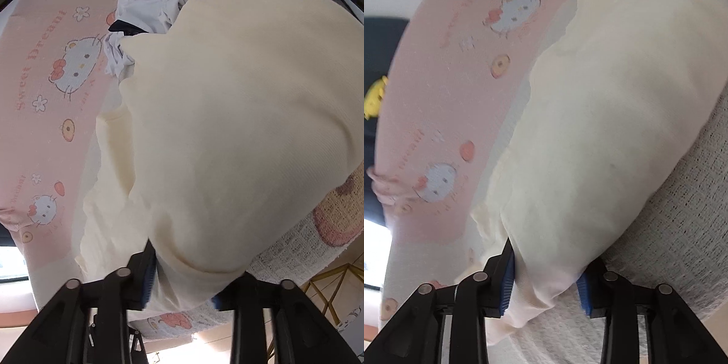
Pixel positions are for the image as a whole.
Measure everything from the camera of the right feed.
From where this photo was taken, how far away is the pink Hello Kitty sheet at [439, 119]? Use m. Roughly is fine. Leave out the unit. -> 0.44
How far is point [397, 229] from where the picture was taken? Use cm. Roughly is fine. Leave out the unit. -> 40
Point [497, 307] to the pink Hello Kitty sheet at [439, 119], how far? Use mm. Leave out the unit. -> 517
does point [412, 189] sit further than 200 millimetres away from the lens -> yes
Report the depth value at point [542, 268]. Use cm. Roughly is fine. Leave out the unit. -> 9
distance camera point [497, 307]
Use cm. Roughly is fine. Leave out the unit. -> 6
